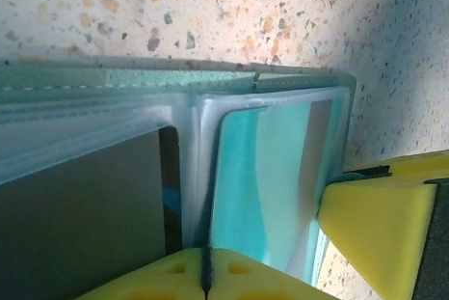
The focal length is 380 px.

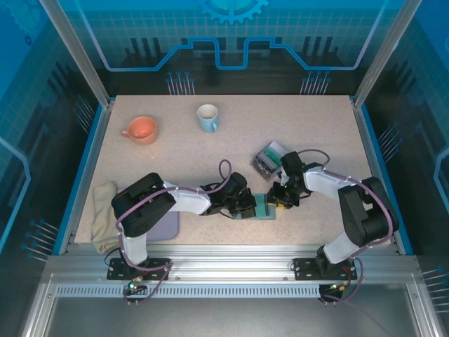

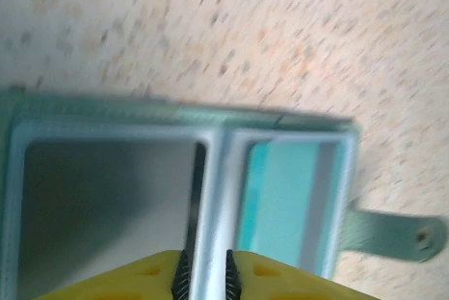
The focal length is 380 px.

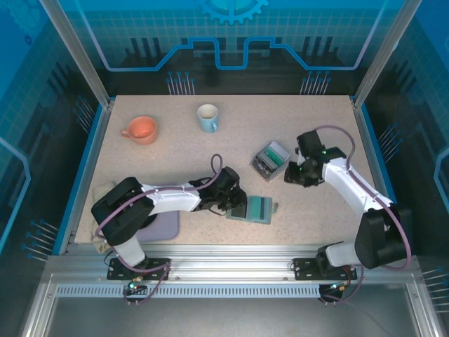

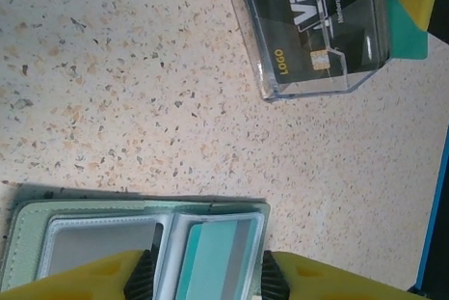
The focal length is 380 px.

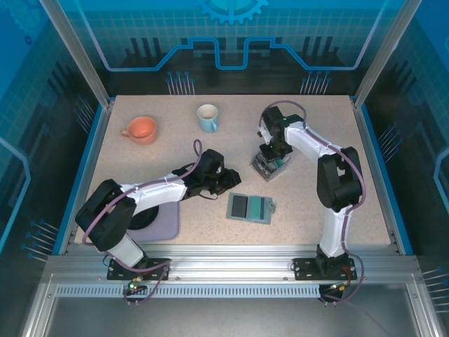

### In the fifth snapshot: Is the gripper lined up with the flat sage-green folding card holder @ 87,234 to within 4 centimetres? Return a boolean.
False

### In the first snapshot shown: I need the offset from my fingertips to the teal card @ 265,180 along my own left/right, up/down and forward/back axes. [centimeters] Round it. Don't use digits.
Right two centimetres, up one centimetre, forward two centimetres.

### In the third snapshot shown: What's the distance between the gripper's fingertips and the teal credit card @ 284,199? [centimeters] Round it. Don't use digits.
Six centimetres.

